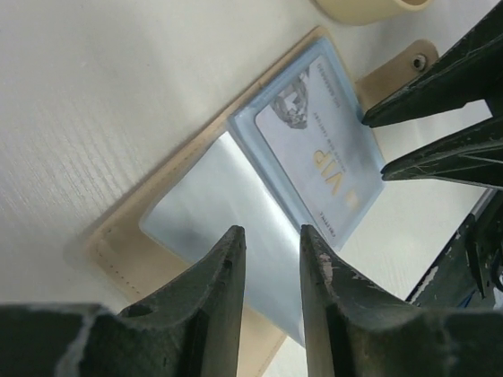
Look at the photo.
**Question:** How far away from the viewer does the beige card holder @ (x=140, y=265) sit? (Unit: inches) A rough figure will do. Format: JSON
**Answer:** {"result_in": 6}

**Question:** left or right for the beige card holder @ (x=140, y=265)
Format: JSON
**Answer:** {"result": "left"}

